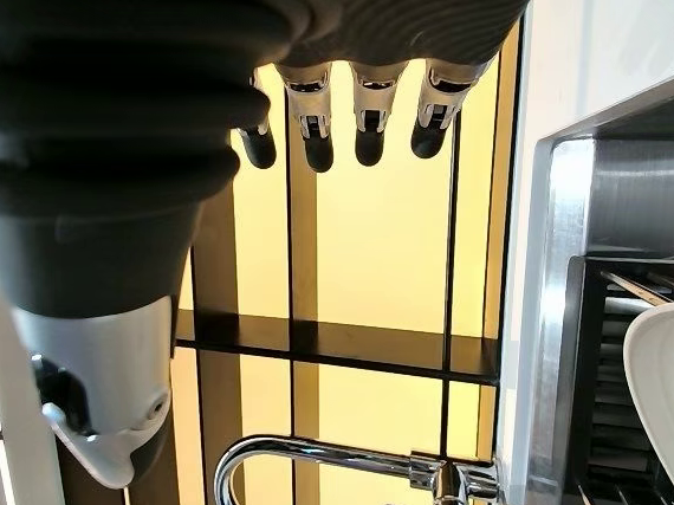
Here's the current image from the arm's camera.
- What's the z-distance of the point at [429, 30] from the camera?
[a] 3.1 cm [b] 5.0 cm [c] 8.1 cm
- c
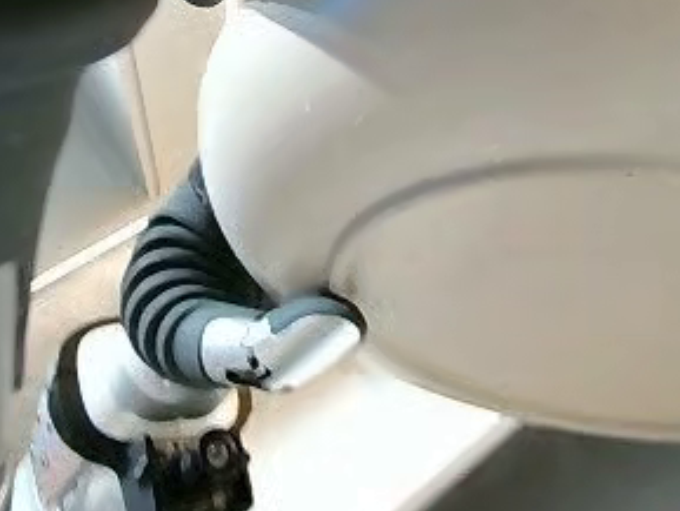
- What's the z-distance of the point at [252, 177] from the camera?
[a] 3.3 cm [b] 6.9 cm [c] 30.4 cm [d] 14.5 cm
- d
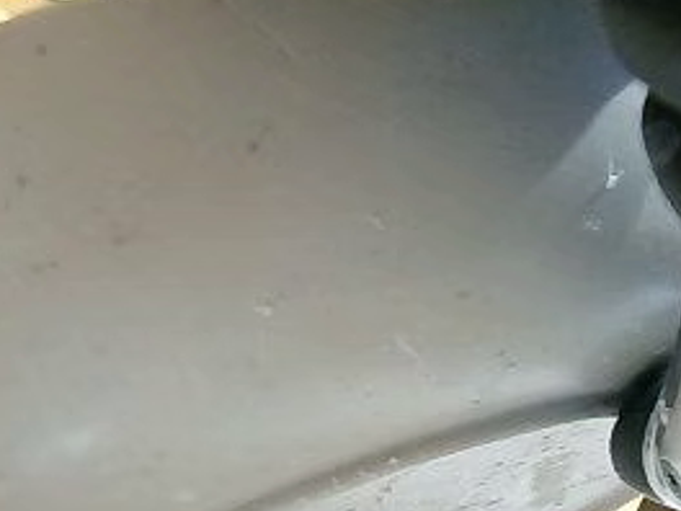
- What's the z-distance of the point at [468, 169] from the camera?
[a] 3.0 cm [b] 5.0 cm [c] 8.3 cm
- c
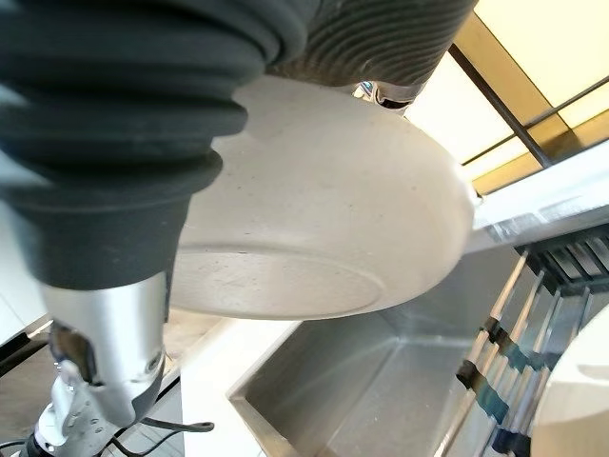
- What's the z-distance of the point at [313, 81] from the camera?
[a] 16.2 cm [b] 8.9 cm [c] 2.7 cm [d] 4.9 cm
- b
